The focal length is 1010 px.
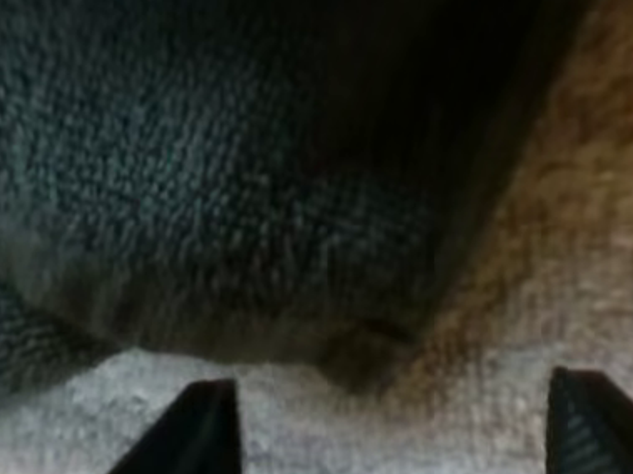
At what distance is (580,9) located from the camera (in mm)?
155

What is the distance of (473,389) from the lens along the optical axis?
180 millimetres

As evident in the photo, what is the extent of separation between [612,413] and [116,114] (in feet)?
0.25

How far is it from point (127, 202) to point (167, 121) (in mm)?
13

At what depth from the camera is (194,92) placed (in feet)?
0.46

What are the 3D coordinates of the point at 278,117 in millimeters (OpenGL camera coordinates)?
(-5, 16, -139)

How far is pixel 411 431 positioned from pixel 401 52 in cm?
7.6

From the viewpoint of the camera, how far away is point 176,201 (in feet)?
0.46

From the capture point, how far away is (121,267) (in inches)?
5.69

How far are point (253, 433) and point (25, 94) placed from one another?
82 millimetres

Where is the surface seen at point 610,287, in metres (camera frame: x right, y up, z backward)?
(0.049, -0.009, -0.170)

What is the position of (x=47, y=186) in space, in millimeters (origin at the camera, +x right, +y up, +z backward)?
(-37, 7, -142)

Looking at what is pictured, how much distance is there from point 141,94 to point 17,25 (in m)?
0.02

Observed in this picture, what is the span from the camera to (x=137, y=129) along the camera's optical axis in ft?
0.46

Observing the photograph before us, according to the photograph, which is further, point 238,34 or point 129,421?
point 129,421

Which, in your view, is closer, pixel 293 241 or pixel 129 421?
pixel 293 241

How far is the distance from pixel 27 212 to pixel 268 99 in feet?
0.12

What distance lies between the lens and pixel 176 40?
0.452 feet

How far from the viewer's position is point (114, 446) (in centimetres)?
20.2

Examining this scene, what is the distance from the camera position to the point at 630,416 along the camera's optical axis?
106 millimetres
